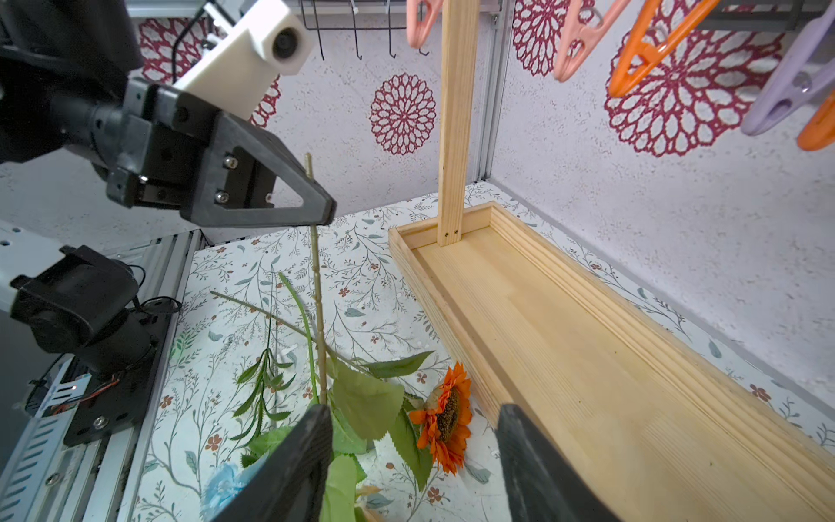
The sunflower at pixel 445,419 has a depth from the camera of 28 centimeters.
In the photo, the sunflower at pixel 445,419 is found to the right of the gripper.
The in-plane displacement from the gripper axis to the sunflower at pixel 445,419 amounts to 3 centimeters to the right and 17 centimeters down.
